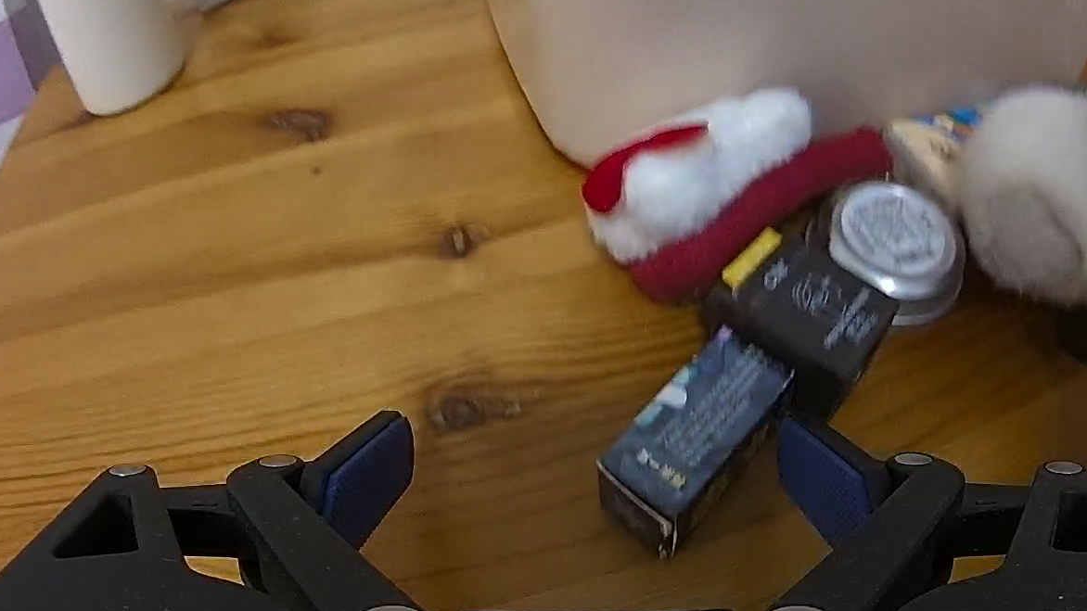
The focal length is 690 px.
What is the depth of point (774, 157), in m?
0.190
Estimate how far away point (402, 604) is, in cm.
6.4
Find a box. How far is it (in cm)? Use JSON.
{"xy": [697, 434], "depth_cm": 15.0}
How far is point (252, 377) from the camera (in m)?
0.188
